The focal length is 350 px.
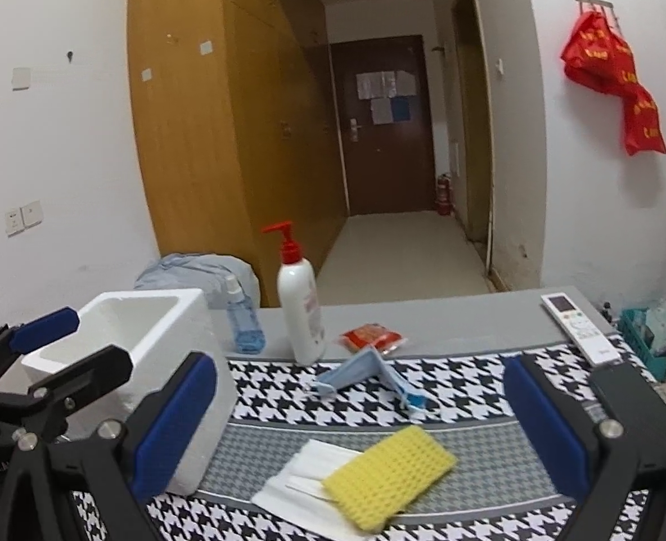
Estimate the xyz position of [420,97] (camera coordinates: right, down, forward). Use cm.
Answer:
(94.0, -190.3, 336.4)

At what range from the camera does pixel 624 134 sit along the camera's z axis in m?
0.941

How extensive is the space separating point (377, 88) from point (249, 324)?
3.625 meters

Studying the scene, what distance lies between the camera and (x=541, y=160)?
44.78 inches

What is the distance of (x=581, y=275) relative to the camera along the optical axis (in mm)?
1226

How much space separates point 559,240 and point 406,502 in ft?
4.357

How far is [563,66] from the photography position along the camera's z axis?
913 mm

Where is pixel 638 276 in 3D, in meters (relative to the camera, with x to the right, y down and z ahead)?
(1.437, 0.047, 1.156)

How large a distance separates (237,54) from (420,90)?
8.647ft

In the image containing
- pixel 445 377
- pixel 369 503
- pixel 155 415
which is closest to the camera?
pixel 155 415

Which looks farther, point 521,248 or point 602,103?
point 521,248

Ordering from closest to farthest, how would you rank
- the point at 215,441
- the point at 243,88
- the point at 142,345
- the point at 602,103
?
the point at 142,345
the point at 215,441
the point at 602,103
the point at 243,88

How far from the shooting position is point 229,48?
4.114 feet

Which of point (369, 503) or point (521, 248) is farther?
point (521, 248)

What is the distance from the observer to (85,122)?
1.120m

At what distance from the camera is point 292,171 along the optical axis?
213.1 centimetres

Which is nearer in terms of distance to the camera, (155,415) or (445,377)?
(155,415)

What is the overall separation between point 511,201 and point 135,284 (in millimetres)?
1953

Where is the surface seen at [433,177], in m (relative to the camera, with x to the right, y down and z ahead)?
(1.142, -1.059, 3.705)

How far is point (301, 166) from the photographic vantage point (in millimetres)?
2342

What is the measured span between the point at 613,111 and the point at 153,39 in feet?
6.898

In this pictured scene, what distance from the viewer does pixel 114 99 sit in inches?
49.91

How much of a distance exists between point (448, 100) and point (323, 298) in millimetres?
2358
